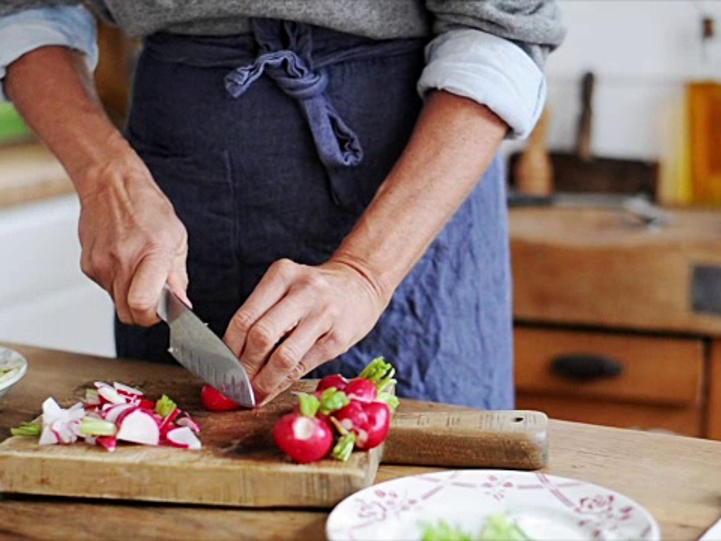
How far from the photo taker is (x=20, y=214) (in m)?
2.60

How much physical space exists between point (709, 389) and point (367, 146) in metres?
1.09

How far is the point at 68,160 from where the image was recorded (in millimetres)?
1328

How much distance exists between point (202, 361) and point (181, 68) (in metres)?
0.41

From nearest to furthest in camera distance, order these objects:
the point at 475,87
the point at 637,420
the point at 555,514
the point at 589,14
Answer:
1. the point at 555,514
2. the point at 475,87
3. the point at 637,420
4. the point at 589,14

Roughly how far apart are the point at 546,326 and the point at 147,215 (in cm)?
125

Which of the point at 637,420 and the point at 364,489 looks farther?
the point at 637,420

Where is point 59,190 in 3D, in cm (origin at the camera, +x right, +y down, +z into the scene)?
(-62, -17, 268)

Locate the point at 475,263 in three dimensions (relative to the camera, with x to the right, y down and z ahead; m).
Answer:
(0.13, -0.01, 1.43)

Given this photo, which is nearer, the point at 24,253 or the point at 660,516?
the point at 660,516

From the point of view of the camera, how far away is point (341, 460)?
975 mm

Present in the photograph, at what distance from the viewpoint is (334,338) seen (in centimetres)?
110

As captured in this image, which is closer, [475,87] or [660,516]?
[660,516]

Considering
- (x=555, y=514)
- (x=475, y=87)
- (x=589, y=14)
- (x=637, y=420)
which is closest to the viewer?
(x=555, y=514)

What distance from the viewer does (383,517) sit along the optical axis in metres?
0.91

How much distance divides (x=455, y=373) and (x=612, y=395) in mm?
958

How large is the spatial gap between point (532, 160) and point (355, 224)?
152 cm

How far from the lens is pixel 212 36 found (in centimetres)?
136

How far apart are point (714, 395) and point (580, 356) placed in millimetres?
232

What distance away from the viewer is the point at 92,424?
1002mm

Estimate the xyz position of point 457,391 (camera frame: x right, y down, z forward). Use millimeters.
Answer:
(104, 129, 1401)

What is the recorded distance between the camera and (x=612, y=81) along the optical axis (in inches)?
109

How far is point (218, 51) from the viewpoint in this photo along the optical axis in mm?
1357
